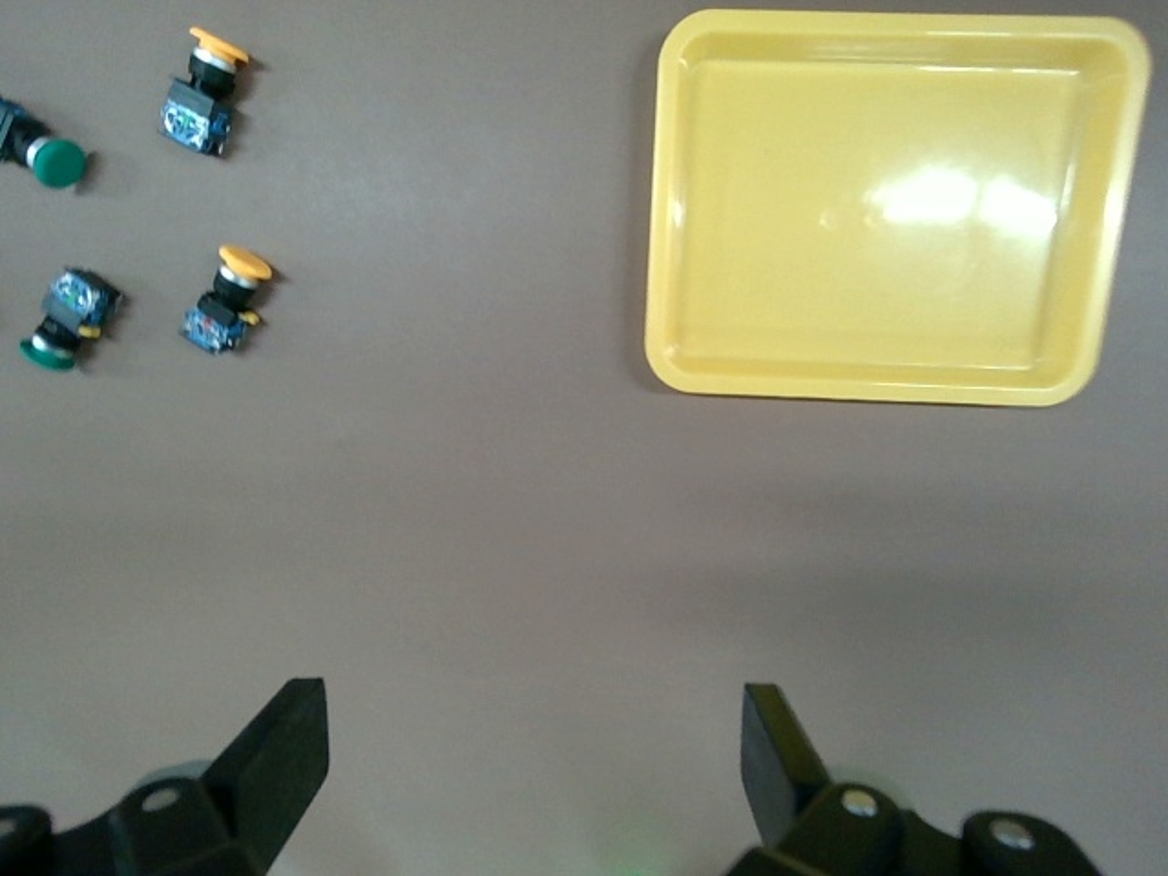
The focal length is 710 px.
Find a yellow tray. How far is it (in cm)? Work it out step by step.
Position in the image: (878, 201)
Endpoints: (653, 197), (1123, 214)
Size in pixels = sqrt((1123 - 653)**2 + (214 - 197)**2) = 470 px
Physical size ~ 33.5 cm
Distance = focal length * physical size / size in pixels = 710 * 33.5 / 470 = 50.6 cm
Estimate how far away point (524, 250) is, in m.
0.542
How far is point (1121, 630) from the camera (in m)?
0.581
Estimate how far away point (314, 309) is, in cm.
55.9
